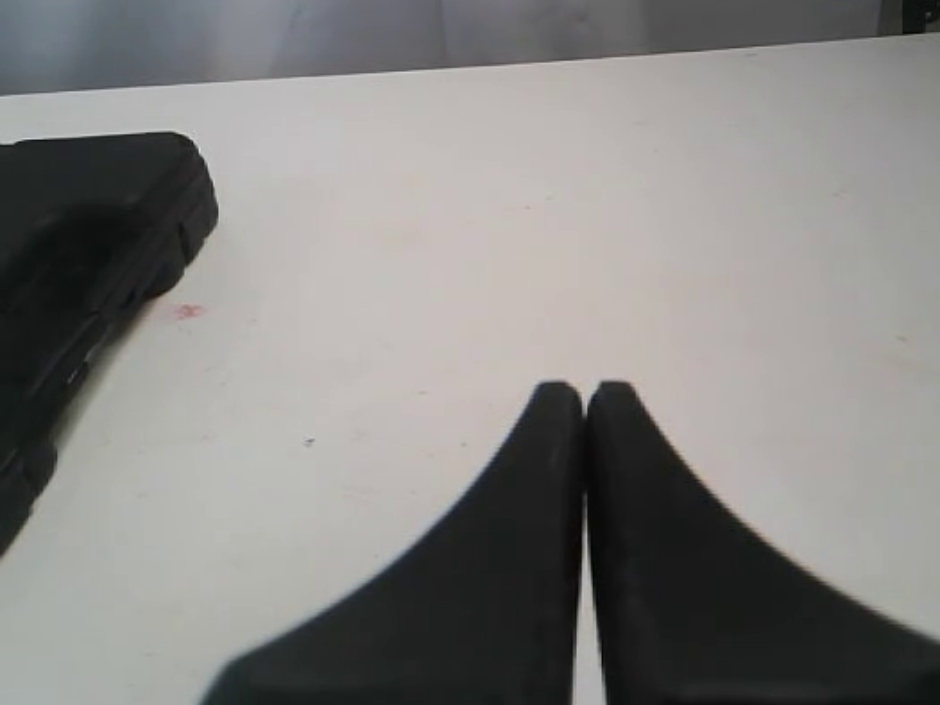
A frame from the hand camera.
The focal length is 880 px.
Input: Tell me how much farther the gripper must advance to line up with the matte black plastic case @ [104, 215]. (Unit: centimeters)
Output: 31.4 centimetres
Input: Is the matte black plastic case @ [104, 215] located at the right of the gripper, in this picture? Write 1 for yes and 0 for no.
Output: 0
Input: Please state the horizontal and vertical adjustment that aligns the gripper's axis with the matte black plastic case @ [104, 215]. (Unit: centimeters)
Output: 22.5 centimetres to the left, 6.1 centimetres down
